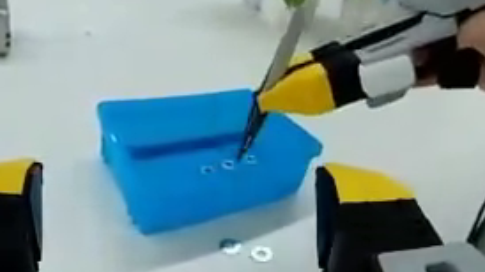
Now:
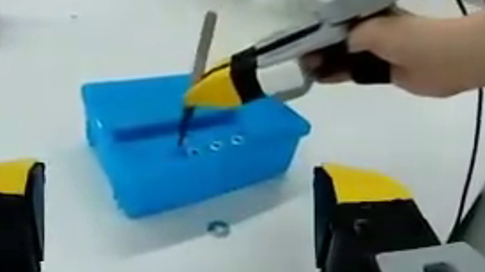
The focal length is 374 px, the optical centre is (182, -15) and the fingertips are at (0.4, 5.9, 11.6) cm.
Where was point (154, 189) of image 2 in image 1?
[168, 207]
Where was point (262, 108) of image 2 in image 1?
[275, 128]
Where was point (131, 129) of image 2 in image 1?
[147, 147]
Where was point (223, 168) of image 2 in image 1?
[236, 187]
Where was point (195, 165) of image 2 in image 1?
[208, 183]
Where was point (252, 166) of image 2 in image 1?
[264, 186]
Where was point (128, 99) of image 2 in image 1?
[143, 117]
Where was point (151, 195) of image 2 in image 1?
[164, 212]
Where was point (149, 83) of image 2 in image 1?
[165, 102]
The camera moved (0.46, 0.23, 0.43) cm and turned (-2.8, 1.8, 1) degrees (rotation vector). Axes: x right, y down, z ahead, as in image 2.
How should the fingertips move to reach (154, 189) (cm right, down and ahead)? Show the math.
Match in image 1: (168, 207)
Lens distortion: too large to triangulate
Estimated depth ≈ 22.4 cm
Right of the camera ≈ -1.9 cm
Down from the camera ≈ 13.7 cm
Offset = (right, down, depth) - fingertips = (-1.9, 13.7, 22.4) - (0.4, 5.9, 11.6) = (-2.3, 7.8, 10.8) cm
Between the fingers? no
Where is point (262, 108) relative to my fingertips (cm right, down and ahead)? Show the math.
Match in image 1: (275, 128)
Lens distortion: too large to triangulate
Estimated depth ≈ 33.8 cm
Right of the camera ≈ 7.6 cm
Down from the camera ≈ 11.8 cm
Offset = (right, down, depth) - fingertips = (7.6, 11.8, 33.8) - (0.4, 5.9, 11.6) = (7.2, 5.9, 22.2) cm
Between the fingers? no
